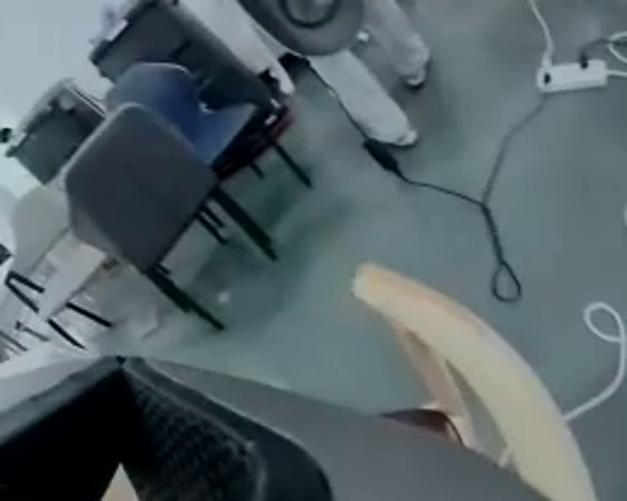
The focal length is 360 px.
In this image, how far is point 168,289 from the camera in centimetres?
114.9

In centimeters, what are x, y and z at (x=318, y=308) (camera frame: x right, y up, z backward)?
(1.8, -17.9, -122.0)

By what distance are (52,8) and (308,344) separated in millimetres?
2526

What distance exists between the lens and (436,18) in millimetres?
1802

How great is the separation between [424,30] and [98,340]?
2.312m

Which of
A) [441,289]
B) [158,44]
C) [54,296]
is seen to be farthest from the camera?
[158,44]

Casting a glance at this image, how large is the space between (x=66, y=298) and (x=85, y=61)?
5.954 ft

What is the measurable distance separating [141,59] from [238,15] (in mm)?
718

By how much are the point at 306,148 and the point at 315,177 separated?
244 mm

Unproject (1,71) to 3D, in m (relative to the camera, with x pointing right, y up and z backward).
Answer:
(-2.173, 1.318, -1.775)

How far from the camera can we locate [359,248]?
128.3 centimetres

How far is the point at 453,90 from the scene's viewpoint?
1463mm

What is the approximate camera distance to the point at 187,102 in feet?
4.935

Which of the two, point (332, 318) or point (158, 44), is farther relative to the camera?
point (158, 44)

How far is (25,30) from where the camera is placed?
166.3 cm

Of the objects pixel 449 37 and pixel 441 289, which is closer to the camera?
pixel 441 289

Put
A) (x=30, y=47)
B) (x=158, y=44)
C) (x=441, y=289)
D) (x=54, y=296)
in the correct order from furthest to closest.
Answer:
(x=30, y=47) > (x=158, y=44) > (x=54, y=296) > (x=441, y=289)

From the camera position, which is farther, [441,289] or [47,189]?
[47,189]

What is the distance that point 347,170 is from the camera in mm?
1538

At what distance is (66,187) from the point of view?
0.733 meters

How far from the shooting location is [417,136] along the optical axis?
1437 mm

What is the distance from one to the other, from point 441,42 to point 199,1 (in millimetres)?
1464

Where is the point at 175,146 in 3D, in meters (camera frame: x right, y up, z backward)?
(-0.364, 0.287, -0.943)
